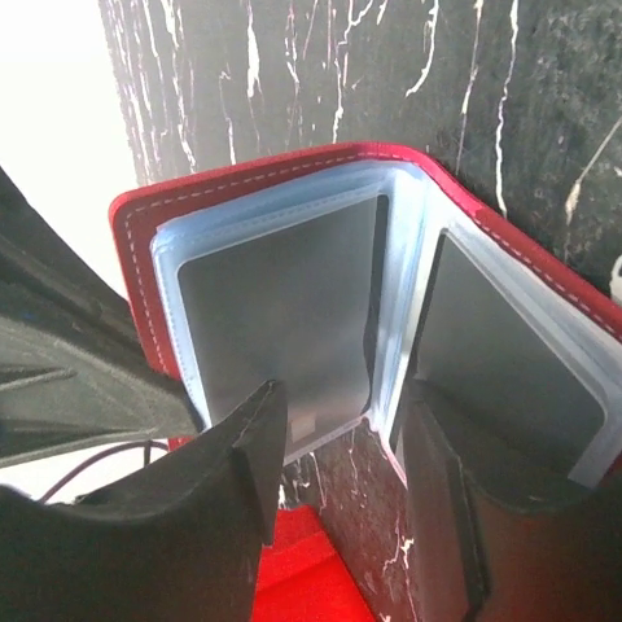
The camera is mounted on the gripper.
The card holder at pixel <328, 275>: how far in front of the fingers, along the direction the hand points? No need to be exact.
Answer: 16 mm.
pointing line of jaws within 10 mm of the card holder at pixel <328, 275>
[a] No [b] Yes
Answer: [a]
